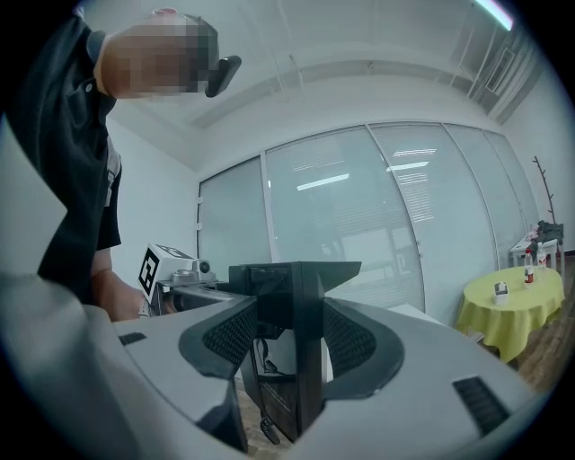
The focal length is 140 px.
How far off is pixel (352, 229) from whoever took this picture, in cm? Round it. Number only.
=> 97
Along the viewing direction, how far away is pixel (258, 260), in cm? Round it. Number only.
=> 112
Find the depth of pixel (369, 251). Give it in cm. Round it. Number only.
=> 90
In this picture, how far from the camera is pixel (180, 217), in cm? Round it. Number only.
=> 123
